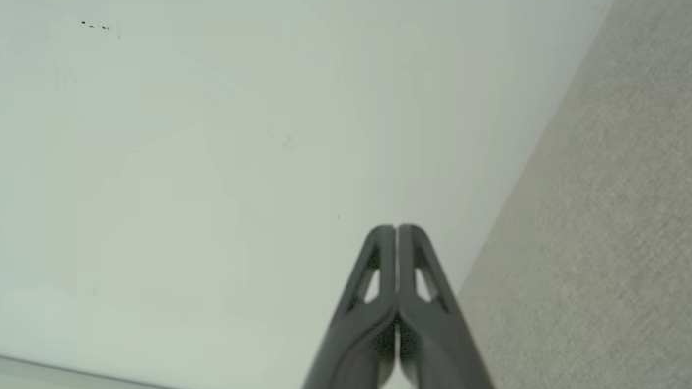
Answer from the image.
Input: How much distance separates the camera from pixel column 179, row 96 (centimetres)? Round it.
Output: Approx. 65 centimetres.
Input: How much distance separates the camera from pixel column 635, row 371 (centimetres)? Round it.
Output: Approx. 21 centimetres.
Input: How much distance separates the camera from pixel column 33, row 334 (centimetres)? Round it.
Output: Approx. 94 centimetres.
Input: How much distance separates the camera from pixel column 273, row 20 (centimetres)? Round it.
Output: Approx. 58 centimetres.
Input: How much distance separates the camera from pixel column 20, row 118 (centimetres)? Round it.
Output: Approx. 69 centimetres.
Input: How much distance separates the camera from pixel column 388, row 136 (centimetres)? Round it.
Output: Approx. 64 centimetres.
